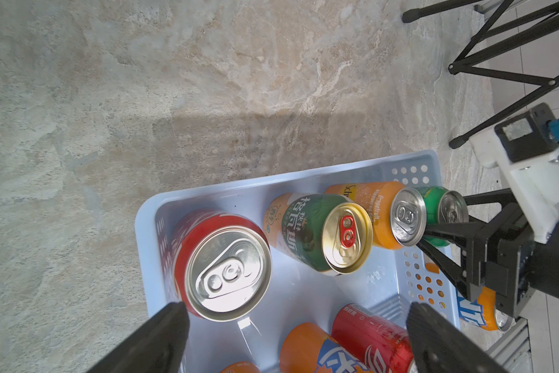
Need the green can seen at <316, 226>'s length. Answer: Roughly 11.0 cm
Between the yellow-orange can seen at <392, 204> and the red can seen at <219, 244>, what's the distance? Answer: Roughly 15.3 cm
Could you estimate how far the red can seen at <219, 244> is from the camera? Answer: Roughly 14.5 cm
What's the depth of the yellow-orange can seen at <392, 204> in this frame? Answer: Roughly 21.8 cm
